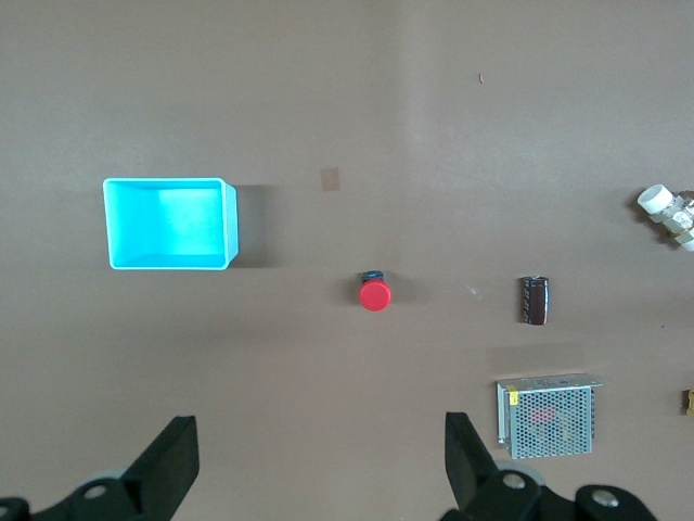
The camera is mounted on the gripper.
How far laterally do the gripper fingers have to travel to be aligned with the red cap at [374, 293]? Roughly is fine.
Right: 4 cm
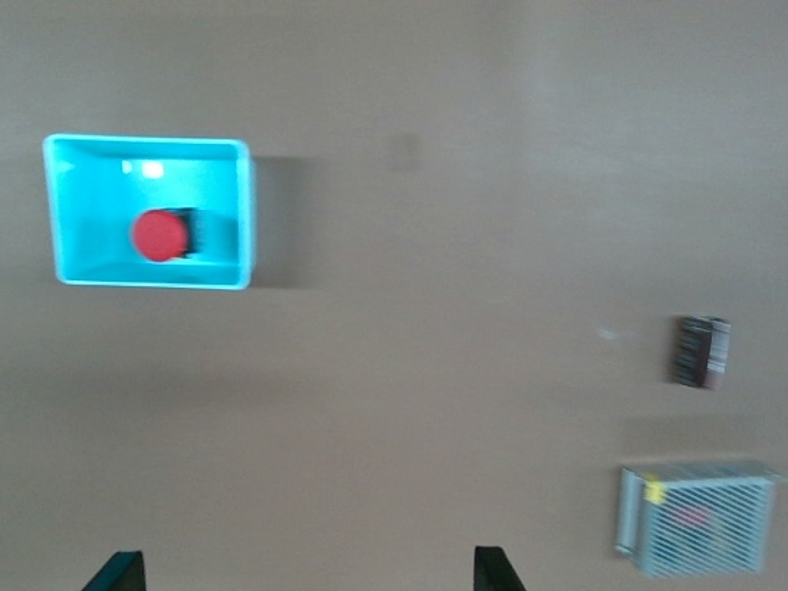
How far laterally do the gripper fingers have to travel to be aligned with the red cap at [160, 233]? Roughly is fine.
Left: 13 cm
